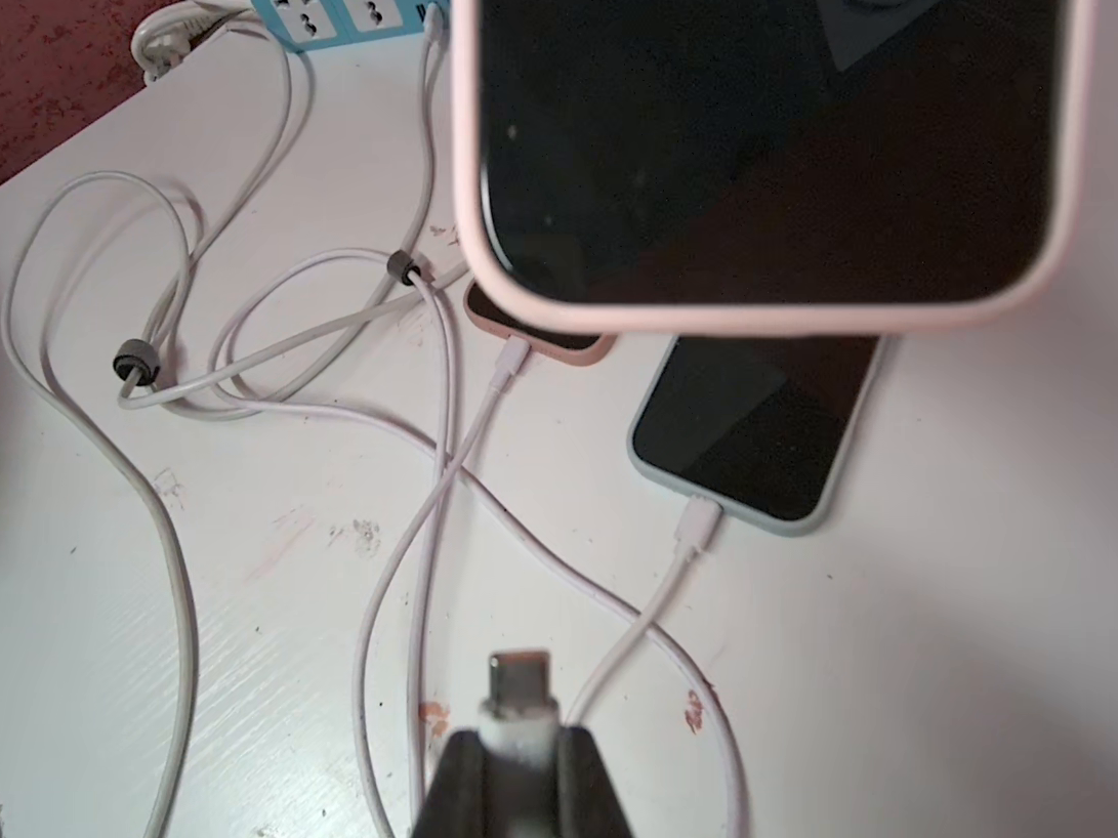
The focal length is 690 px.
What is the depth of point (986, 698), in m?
0.209
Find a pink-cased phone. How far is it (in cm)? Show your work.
Location: (764, 43)
Edge pixels: (455, 56), (1091, 56)
Size in the image = 1091 - 455 = 636 px
True size ~ 7.4 cm
Distance from the camera = focal length * true size / size in the image = 690 * 7.4 / 636 = 8.0 cm
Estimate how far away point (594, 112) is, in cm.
8.2
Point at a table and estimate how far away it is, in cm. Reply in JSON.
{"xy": [1082, 679], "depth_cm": 20.5}
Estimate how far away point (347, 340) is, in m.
0.343
